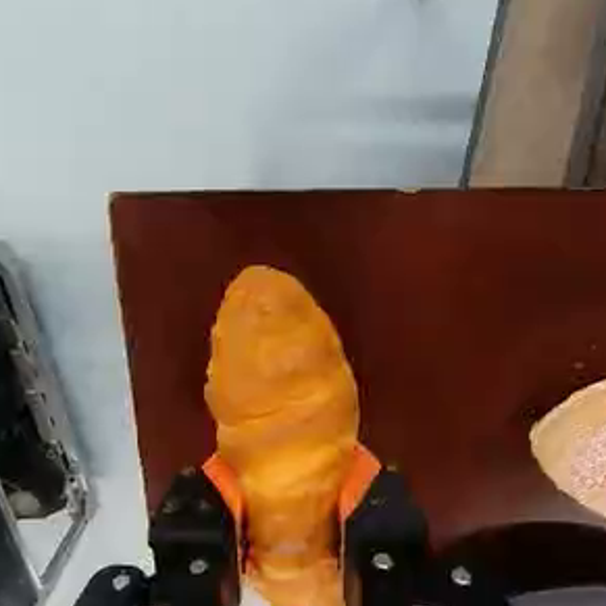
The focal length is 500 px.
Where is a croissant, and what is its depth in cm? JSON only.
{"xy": [282, 369], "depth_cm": 14.7}
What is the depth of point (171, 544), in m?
0.13
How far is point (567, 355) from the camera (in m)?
0.19
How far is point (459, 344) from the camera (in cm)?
18.6
